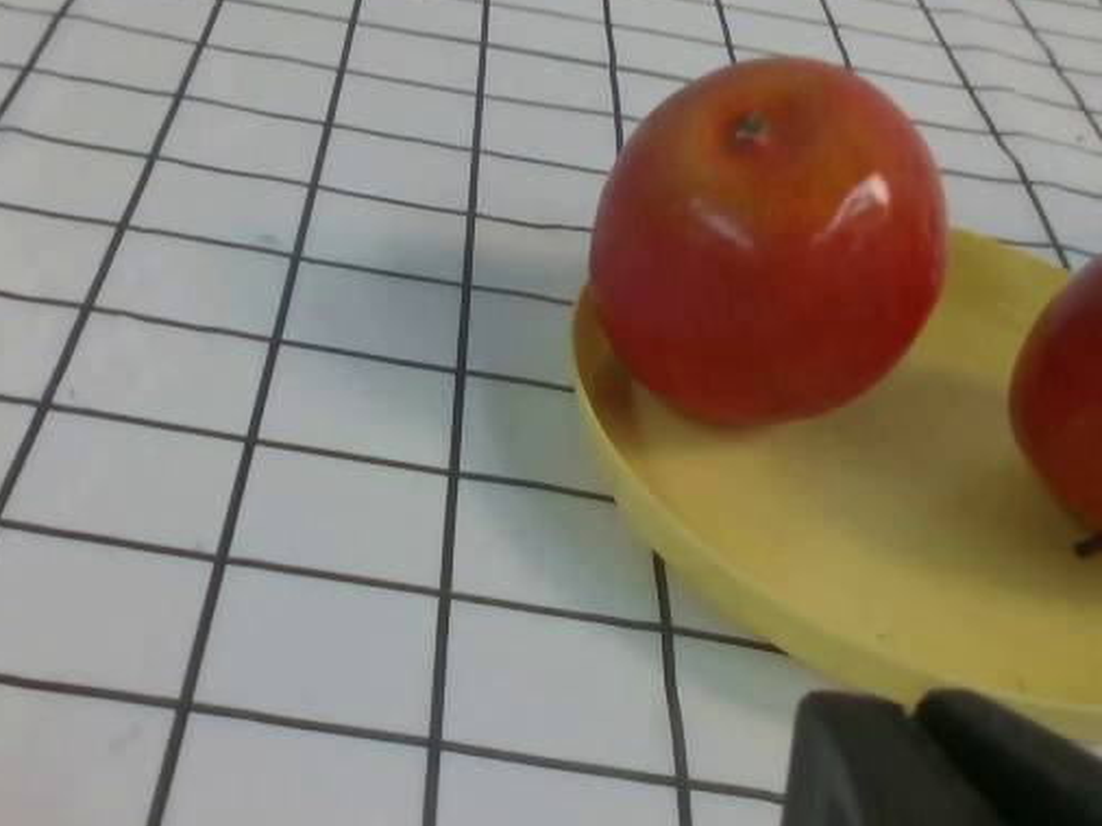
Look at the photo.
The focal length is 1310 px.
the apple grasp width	7.7 cm.
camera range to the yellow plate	30.8 cm.
